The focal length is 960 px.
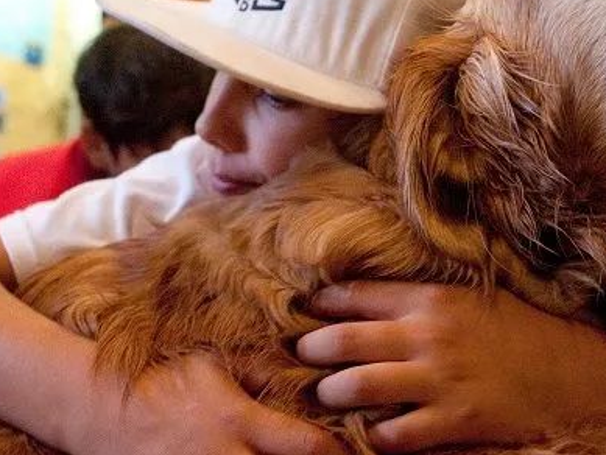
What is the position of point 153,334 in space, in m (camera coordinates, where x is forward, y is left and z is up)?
(0.81, 0.12, -0.09)

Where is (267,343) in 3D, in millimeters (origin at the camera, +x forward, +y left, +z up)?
(770, 28, -92)

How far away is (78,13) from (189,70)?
3.91m

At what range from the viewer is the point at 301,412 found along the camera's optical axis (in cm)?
74

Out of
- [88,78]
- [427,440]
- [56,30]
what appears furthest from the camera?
[56,30]

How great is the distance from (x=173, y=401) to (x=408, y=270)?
213mm

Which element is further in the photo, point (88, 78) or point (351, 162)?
point (88, 78)

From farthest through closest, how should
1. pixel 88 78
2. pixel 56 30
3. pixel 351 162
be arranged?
pixel 56 30 → pixel 88 78 → pixel 351 162

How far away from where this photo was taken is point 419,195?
0.79 meters

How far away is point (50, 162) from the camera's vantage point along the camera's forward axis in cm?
181

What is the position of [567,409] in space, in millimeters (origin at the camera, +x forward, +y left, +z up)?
(750, -210, -144)

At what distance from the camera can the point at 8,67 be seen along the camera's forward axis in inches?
188

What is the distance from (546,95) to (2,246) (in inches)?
23.7

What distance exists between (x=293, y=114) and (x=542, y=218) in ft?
1.05

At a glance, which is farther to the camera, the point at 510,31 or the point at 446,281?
the point at 510,31

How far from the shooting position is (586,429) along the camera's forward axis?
0.74 m

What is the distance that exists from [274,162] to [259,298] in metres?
0.29

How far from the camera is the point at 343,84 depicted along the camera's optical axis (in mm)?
970

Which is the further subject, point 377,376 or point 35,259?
point 35,259

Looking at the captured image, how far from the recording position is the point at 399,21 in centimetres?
100

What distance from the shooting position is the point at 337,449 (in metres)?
0.71

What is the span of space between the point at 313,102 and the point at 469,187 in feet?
0.62

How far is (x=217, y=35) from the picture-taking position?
1010 mm
